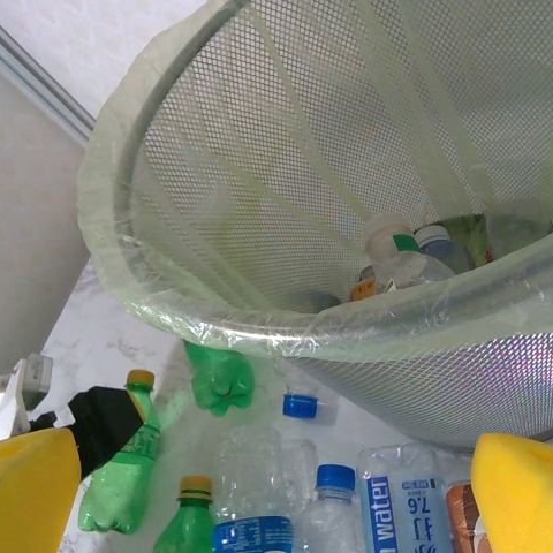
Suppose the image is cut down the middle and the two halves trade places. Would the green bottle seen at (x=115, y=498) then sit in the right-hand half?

yes

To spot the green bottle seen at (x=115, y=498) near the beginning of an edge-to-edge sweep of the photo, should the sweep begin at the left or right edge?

left

